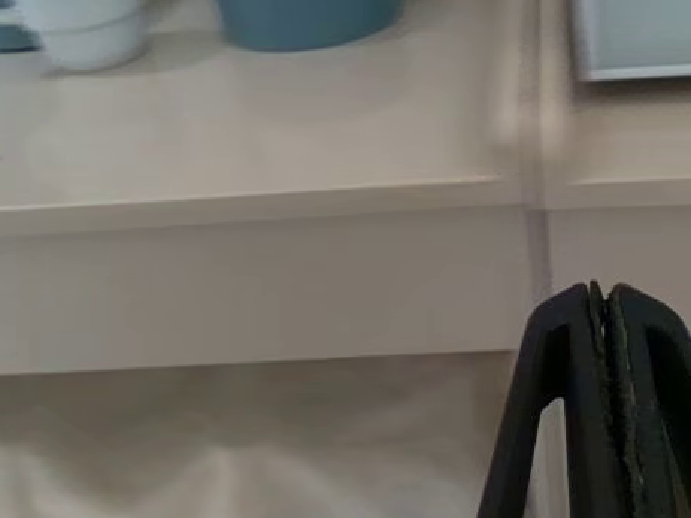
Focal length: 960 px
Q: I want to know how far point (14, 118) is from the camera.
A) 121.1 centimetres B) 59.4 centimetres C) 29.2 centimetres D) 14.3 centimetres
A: B
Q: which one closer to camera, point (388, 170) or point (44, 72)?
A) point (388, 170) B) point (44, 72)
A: A
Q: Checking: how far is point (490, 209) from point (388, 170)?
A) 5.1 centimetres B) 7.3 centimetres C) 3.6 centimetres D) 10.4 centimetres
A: A
